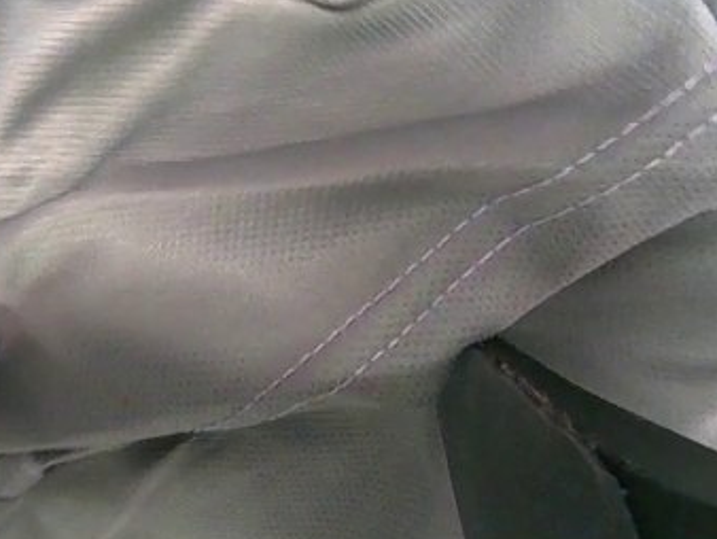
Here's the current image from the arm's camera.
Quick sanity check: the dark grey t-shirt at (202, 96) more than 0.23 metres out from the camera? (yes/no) no
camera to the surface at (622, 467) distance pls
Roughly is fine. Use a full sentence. The range from the camera to the surface at (622, 467) is 0.09 metres.
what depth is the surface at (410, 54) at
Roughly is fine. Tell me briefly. The depth at the surface at (410, 54) is 0.13 metres.
